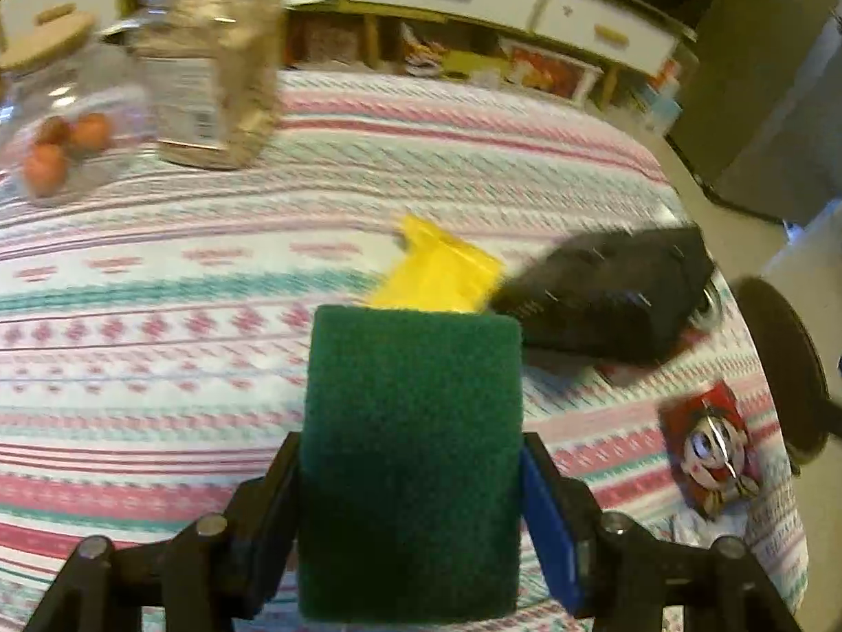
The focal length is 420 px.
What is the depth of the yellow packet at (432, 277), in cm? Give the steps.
Physical size ≈ 5.5 cm
Edges: (398, 263), (485, 301)
Apparent size = √((485 − 398)² + (301 − 263)²) = 95 px
Distance from the camera = focal length × physical size / apparent size = 420 × 5.5 / 95 = 24.3 cm
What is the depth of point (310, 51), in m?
0.907
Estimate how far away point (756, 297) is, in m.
0.445
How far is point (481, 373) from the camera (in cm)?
11.0
